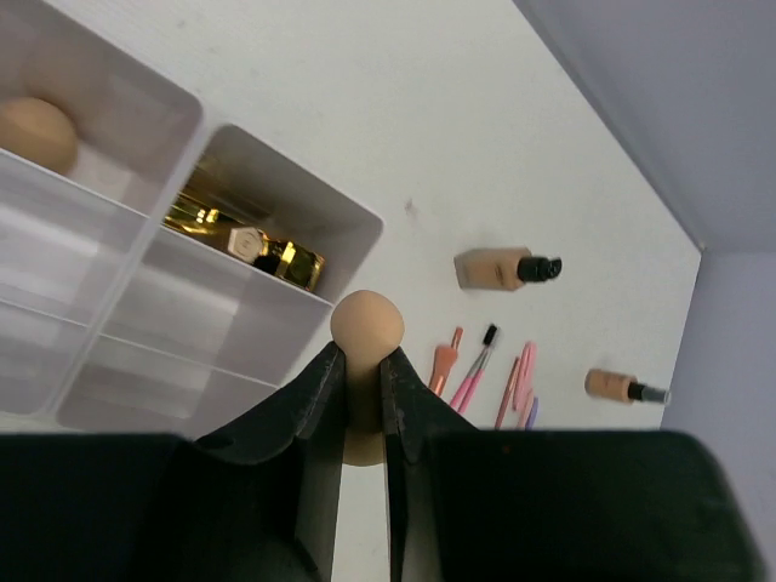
> Looking at the tan bottle seen at (502, 269), how wide is it?
about 3.6 cm
> Please tell me the depth of the white organizer as seen from the camera.
about 28.7 cm
> Estimate the distance from the camera to the tan bottle seen at (502, 269).
about 40.7 cm
